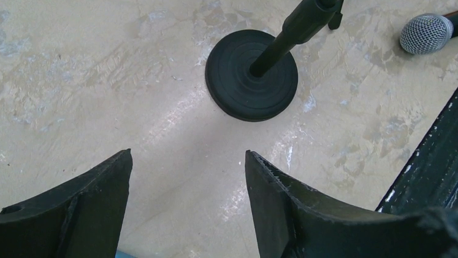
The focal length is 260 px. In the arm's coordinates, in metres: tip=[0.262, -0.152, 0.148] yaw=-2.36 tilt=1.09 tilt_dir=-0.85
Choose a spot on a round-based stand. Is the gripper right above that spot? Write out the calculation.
Round-based stand: at (252, 97)
Spot straight below the gripper: (176, 166)
Gap right in the picture ~ 0.084 m
Gap up in the picture ~ 0.076 m
Picture right, in the arm's axes = (cos(yaw), sin(yaw)) = (cos(-2.36), sin(-2.36)) = (-0.710, -0.704)
Picture up, in the arm's axes = (-sin(yaw), cos(yaw)) = (0.704, -0.710)
Move = gap right * picture right + gap up * picture up = 0.084 * (-0.710, -0.704) + 0.076 * (0.704, -0.710) = (-0.006, -0.113) m
New position = tip + move = (0.262, -0.152) + (-0.006, -0.113) = (0.256, -0.265) m
Length of the move = sqrt((-0.006)**2 + (-0.113)**2) = 0.113 m
Lined up (within 0.02 m)? 0.113 >= 0.02, so no
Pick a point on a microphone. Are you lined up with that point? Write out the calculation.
Microphone: at (430, 30)
Spot straight below the gripper: (176, 166)
Gap right in the picture ~ 0.299 m
Gap up in the picture ~ 0.162 m
Picture right, in the arm's axes = (cos(yaw), sin(yaw)) = (cos(-2.36), sin(-2.36)) = (-0.710, -0.704)
Picture up, in the arm's axes = (-sin(yaw), cos(yaw)) = (0.704, -0.710)
Move = gap right * picture right + gap up * picture up = 0.299 * (-0.710, -0.704) + 0.162 * (0.704, -0.710) = (-0.098, -0.326) m
New position = tip + move = (0.262, -0.152) + (-0.098, -0.326) = (0.164, -0.478) m
Length of the move = sqrt((-0.098)**2 + (-0.326)**2) = 0.340 m
Lined up (within 0.02 m)? 0.340 >= 0.02, so no
